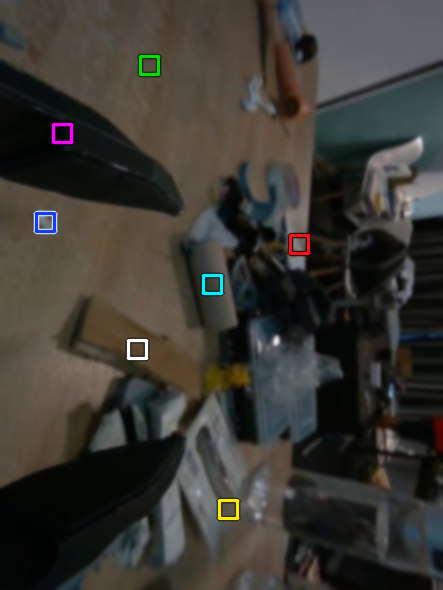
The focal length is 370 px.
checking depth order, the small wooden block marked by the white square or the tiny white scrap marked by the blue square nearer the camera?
Of the small wooden block marked by the white square and the tiny white scrap marked by the blue square, the one in front from the camera's view is the tiny white scrap.

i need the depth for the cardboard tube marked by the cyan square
From where the picture was taken, the cardboard tube marked by the cyan square is about 40.7 centimeters away.

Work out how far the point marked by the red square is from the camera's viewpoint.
The camera's distance to the point marked by the red square comes out to 69.9 centimeters.

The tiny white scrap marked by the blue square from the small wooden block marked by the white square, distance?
The estimated distance from the small wooden block marked by the white square to the tiny white scrap marked by the blue square is 12.6 centimeters.

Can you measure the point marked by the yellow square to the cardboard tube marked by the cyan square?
Straight-line distance, the point marked by the yellow square to the cardboard tube marked by the cyan square: 26.8 centimeters.

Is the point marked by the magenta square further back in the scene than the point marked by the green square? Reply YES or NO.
NO

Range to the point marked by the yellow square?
Looking through the camera, the point marked by the yellow square is about 44.0 centimeters away.

